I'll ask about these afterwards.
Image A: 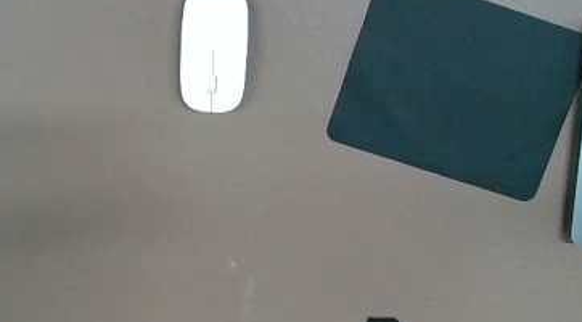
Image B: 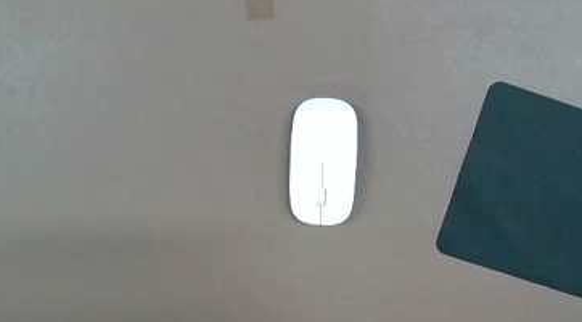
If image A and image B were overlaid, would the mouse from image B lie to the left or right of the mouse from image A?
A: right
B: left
A
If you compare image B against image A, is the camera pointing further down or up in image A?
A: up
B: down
B
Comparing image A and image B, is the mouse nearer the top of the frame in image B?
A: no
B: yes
A
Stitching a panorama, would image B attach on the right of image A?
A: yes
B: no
B
